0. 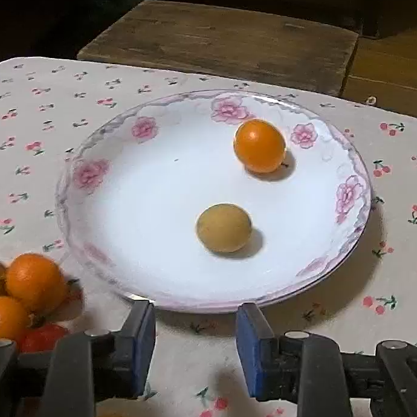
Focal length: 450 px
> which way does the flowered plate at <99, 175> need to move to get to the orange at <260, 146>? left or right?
right
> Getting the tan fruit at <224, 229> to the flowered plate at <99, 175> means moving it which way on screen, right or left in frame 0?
left
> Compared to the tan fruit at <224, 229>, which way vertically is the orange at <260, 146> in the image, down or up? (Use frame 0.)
up
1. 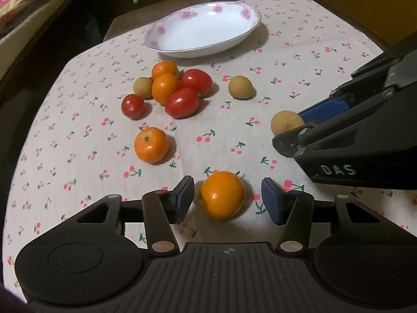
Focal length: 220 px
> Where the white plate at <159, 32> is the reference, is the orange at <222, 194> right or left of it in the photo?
right
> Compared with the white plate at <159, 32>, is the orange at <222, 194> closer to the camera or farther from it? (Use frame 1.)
closer
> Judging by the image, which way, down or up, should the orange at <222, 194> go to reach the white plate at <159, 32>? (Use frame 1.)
up
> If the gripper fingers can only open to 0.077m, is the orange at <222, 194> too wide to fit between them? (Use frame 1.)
no
